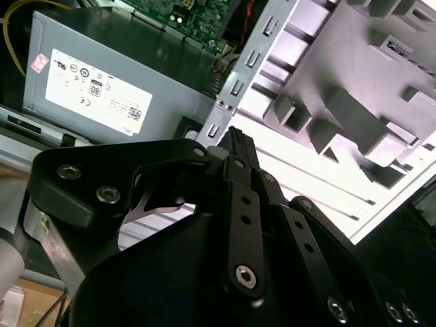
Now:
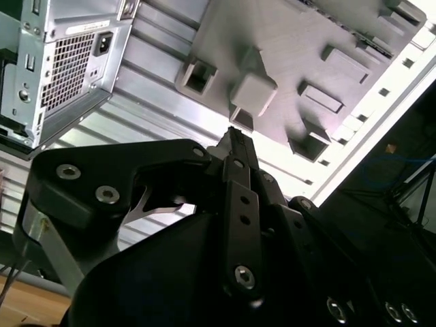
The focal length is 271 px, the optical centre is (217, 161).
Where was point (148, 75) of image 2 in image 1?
[238, 111]
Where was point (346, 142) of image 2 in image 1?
[411, 168]
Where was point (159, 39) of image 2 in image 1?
[254, 79]
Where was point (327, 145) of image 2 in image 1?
[403, 175]
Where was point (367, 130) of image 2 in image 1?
[433, 158]
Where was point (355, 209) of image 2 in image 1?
hidden
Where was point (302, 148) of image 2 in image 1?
[375, 176]
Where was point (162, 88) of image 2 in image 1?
[250, 122]
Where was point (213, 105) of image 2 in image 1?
[296, 138]
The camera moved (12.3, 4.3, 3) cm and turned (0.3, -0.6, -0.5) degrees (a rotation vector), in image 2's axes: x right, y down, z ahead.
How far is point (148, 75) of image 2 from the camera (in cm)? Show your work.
In image 1: (238, 111)
Lens distortion: small
Without the rotation = (238, 111) rotated by (-0.3, 0.6, 0.5) degrees = (241, 113)
Disparity in x = 241 - 148 = 93 px
Pixels from centre = 241 - 217 = 24 px
Depth = (focal length * move right - pixels from centre * move ahead) / disparity = (271 * 12.3 - 24 * 3) / 93 = (3333.3 - 72) / 93 = 3261.3 / 93 = 35.1 cm
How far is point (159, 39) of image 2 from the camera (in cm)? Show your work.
In image 1: (254, 79)
Lens distortion: small
Without the rotation = (254, 79) rotated by (-0.3, 0.6, 0.5) degrees = (258, 81)
Disparity in x = 258 - 159 = 99 px
Pixels from centre = 258 - 217 = 41 px
Depth = (focal length * move right - pixels from centre * move ahead) / disparity = (271 * 12.3 - 41 * 3) / 99 = (3333.3 - 123) / 99 = 3210.3 / 99 = 32.4 cm
